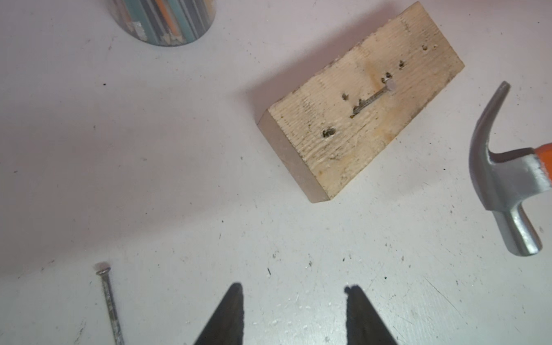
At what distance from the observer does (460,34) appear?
1.051 ft

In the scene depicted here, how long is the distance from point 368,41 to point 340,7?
73 millimetres

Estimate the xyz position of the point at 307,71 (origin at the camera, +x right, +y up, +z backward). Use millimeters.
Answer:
(31, 92, -256)

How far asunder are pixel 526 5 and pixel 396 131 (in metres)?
0.367

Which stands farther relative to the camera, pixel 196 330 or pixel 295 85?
pixel 295 85

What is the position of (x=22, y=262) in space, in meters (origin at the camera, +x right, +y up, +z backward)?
(-0.155, -0.050, -0.185)

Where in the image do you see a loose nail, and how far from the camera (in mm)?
[114,322], 192 mm

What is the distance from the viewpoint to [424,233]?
0.262m

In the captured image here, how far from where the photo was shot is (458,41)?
1.042 ft

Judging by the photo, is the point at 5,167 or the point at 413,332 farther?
the point at 413,332

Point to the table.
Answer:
(422, 231)

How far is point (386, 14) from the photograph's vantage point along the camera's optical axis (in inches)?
11.53

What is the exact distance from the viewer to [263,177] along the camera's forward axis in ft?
0.754

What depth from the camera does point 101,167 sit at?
0.662ft

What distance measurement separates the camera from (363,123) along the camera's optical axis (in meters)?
0.217

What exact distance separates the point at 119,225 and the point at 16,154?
78mm

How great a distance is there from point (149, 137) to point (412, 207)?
9.45 inches

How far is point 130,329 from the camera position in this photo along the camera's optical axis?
0.194 meters

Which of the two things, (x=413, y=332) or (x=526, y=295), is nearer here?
(x=413, y=332)

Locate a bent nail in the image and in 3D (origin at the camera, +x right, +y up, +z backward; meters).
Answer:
(369, 100), at (0.076, 0.055, -0.214)
